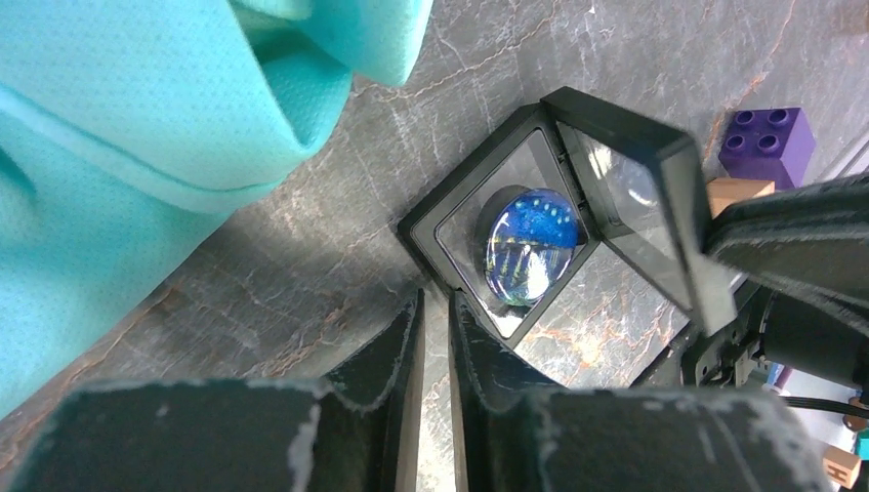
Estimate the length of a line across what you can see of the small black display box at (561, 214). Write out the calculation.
Actual size: about 8.7 cm
Endpoints: (398, 226), (708, 205)
Size in the image = sqrt((708 - 398)^2 + (226 - 205)^2) = 311 px
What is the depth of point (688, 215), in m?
0.12
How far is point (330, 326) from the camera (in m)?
0.14
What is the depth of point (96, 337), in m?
0.09
